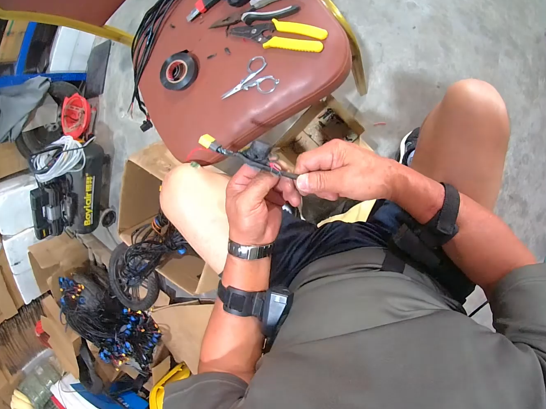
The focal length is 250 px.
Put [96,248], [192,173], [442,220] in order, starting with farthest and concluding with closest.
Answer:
1. [96,248]
2. [192,173]
3. [442,220]

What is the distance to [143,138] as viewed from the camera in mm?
1039

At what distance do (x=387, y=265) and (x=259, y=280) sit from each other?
17.7 cm

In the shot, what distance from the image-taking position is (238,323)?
31.1cm

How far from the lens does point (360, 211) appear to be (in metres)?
0.552

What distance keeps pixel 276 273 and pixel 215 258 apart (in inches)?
4.29

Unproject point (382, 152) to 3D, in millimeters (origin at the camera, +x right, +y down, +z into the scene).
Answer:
(341, -170, 732)

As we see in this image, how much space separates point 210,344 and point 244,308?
0.081m

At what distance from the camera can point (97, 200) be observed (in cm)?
112.8

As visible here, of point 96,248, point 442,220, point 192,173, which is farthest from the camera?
point 96,248

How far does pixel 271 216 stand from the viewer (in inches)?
13.17

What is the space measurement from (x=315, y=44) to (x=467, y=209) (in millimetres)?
303

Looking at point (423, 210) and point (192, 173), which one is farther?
point (192, 173)

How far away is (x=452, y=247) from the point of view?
24.8cm

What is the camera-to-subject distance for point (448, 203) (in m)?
0.238

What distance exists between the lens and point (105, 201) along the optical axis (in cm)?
125.8

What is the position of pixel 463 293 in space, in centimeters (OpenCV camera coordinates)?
(30.9, 14.3, 30.6)

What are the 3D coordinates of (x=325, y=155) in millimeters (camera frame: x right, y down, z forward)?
(59, -56, 281)

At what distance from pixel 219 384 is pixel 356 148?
331 mm

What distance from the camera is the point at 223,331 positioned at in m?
0.312

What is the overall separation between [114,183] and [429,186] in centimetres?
143.0

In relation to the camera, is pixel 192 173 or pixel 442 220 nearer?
pixel 442 220
